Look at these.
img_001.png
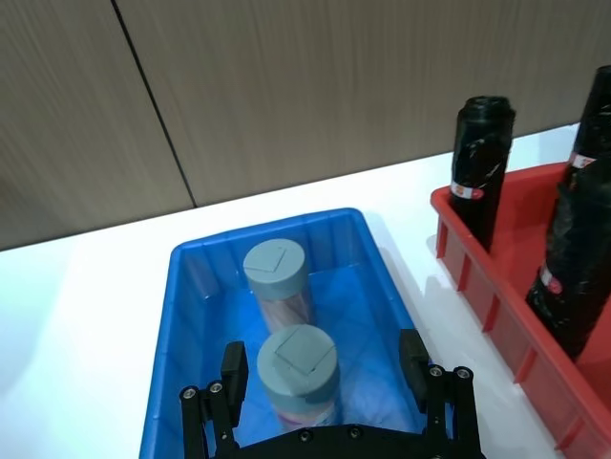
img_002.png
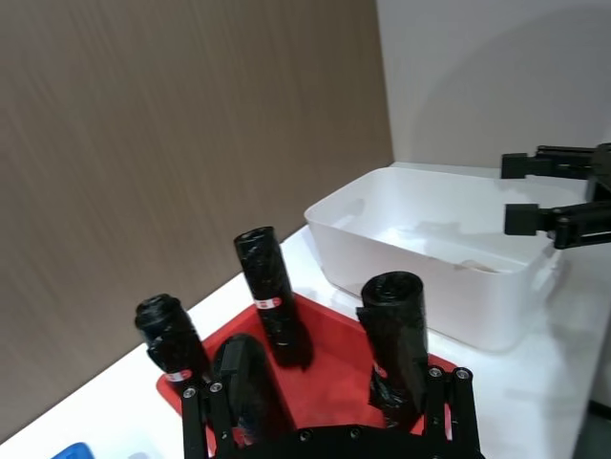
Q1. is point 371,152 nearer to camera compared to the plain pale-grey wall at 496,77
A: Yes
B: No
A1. B

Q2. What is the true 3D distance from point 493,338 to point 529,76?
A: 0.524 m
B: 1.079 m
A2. A

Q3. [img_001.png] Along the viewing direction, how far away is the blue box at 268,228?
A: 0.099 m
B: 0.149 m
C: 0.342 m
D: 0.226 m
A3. C

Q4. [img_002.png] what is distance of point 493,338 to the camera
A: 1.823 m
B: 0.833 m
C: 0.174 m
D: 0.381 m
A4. D

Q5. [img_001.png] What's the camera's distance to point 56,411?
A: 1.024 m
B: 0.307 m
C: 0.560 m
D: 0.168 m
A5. B

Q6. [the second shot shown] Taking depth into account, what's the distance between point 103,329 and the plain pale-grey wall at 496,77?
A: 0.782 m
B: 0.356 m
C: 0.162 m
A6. A

